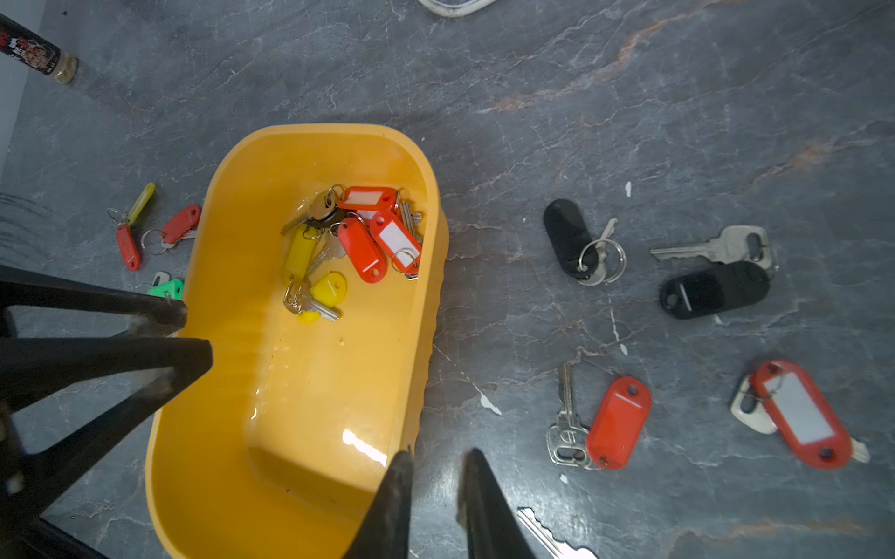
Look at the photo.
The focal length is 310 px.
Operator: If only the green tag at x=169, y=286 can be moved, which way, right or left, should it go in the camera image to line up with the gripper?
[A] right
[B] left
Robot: [A]
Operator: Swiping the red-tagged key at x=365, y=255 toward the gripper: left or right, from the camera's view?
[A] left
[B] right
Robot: [B]
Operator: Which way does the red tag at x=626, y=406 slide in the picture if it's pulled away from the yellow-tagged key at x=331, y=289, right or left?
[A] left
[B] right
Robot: [B]
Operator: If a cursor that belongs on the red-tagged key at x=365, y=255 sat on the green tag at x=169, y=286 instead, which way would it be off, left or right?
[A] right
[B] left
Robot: [B]
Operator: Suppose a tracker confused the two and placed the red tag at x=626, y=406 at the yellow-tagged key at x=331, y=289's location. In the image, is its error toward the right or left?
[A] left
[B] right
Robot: [A]
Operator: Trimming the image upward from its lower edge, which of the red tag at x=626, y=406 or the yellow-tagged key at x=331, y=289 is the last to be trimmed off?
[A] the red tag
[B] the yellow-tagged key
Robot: [B]
